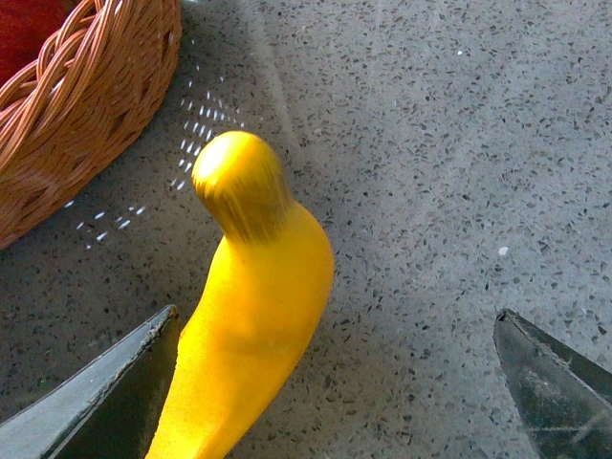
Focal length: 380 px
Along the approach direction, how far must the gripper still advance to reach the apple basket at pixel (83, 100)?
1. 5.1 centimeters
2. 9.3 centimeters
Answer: 1. 5.1 centimeters
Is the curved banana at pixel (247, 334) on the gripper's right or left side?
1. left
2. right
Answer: 1. left
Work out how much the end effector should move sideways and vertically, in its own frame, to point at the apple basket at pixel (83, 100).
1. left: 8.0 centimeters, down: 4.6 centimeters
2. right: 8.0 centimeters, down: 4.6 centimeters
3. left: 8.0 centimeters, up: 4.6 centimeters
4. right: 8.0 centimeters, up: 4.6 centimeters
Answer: 3. left: 8.0 centimeters, up: 4.6 centimeters
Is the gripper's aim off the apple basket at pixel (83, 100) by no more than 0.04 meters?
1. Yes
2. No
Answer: 2. No
